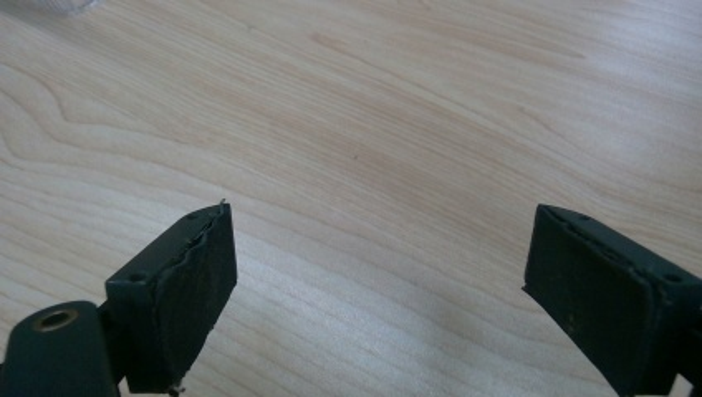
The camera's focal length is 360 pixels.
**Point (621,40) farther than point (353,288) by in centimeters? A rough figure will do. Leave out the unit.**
8

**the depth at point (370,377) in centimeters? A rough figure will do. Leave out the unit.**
12

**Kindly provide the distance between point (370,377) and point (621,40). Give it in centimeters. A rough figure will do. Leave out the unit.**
24

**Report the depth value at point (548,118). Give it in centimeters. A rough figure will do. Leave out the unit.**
18

